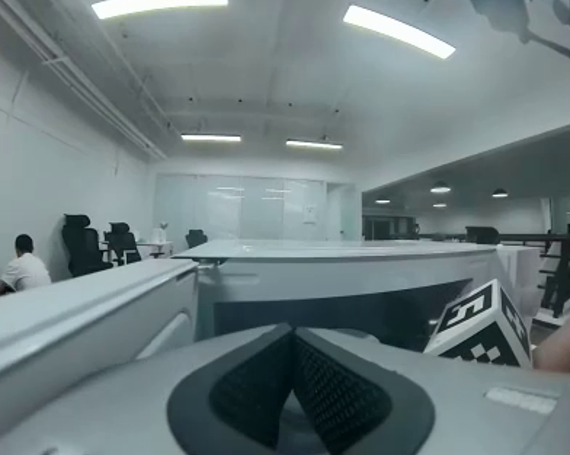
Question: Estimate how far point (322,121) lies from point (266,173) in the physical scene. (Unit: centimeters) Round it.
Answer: My estimate is 200 cm.

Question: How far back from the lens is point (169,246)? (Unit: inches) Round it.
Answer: I'd estimate 146 in.

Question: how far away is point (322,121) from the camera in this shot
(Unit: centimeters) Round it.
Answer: Estimated at 520 cm.

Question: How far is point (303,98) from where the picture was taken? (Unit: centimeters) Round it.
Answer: 432 cm, roughly.

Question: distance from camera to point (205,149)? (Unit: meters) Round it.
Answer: Maybe 5.61 m.

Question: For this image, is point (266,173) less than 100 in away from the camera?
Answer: No

